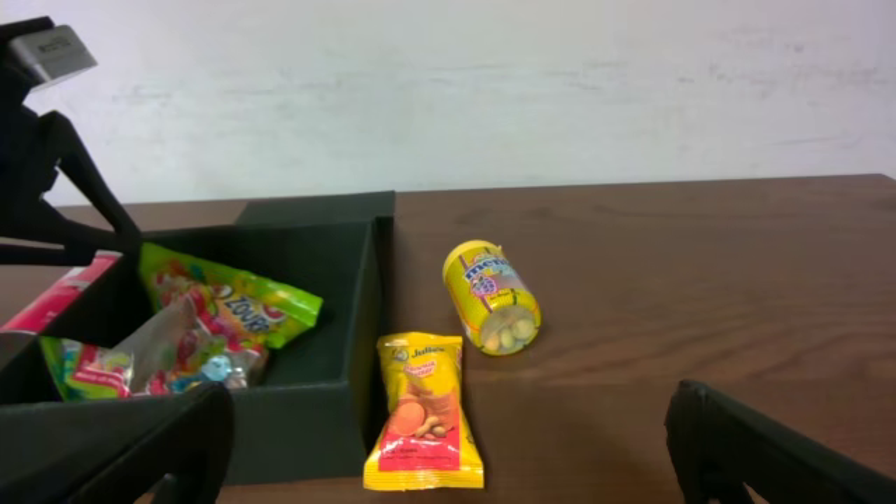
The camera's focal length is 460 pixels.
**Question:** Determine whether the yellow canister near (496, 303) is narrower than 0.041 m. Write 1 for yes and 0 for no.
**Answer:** 0

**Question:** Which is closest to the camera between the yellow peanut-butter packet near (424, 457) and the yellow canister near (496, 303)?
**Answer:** The yellow peanut-butter packet.

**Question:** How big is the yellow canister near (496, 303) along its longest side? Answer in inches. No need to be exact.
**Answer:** ~4 in.

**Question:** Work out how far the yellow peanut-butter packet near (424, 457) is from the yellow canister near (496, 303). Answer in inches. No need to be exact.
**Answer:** ~4 in.

